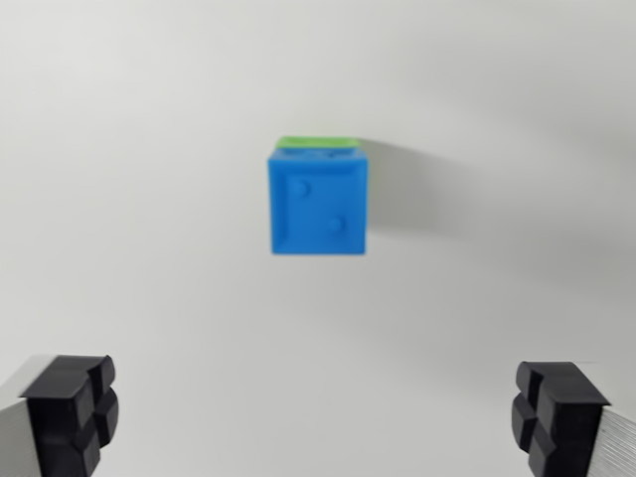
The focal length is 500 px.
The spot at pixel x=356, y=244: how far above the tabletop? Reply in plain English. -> It's 10.0 centimeters up.
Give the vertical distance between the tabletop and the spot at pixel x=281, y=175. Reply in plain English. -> Its height is 10.0 centimeters.
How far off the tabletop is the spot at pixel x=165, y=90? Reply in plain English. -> It's 0.0 centimeters up.
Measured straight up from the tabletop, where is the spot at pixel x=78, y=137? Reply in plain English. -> It's 0.0 centimeters up.
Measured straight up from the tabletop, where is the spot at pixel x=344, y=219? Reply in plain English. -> It's 9.8 centimeters up.
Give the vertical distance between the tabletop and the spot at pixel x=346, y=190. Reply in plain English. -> Its height is 9.8 centimeters.
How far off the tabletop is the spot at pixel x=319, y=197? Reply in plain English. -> Its height is 9.8 centimeters.
